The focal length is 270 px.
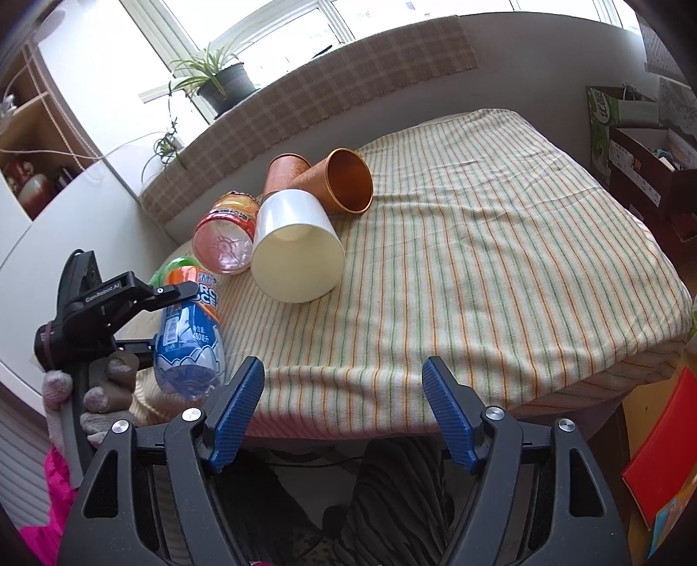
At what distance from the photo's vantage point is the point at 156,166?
67.4cm

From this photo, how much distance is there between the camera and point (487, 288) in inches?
6.18

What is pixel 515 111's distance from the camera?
401 millimetres

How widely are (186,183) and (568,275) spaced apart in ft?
2.519

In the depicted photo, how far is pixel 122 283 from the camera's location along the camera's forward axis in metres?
0.153

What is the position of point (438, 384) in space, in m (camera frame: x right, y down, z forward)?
(0.034, 0.038, 0.092)

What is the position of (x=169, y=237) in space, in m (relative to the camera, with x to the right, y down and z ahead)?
(-0.565, -0.150, 0.711)

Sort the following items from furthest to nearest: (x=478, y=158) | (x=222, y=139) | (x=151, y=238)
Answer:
(x=151, y=238)
(x=222, y=139)
(x=478, y=158)

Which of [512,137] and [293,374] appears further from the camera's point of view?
[512,137]

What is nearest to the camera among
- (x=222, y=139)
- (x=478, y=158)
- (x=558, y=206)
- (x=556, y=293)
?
(x=556, y=293)

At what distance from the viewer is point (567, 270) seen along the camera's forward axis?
0.131 metres

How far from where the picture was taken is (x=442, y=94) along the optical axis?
1.343 ft

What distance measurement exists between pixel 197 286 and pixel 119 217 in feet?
2.111

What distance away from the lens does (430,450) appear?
0.304 m

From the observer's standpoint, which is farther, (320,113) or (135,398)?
(320,113)

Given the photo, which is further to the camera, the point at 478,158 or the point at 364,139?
the point at 364,139

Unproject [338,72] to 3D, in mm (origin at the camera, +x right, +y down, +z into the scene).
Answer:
(-17, -404, 398)

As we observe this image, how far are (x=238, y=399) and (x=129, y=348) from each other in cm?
22.1

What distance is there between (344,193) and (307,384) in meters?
0.214

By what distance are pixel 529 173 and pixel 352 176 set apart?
0.194 metres

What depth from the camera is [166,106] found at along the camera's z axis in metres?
0.788

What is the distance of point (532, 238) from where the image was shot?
6.32 inches

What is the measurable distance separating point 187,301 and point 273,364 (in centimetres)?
9.8
